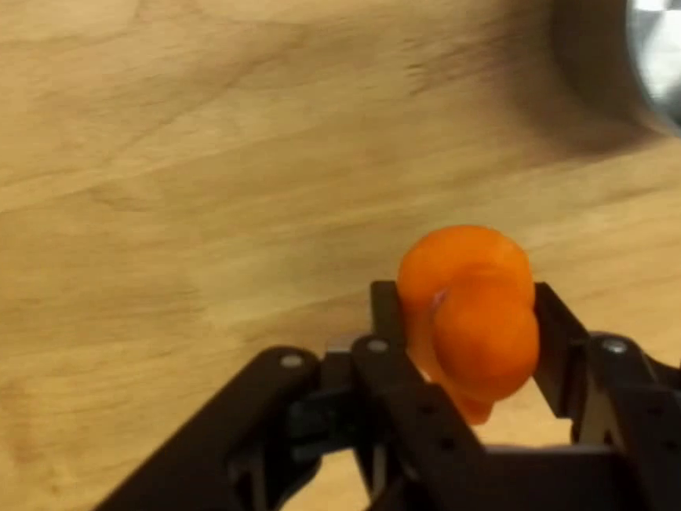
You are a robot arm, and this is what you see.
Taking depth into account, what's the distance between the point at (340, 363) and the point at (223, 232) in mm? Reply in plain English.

It's about 137 mm.

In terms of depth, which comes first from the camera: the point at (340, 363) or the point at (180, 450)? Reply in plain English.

Pretty sure it's the point at (180, 450).

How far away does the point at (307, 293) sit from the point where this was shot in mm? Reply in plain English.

Somewhere near 261 mm.

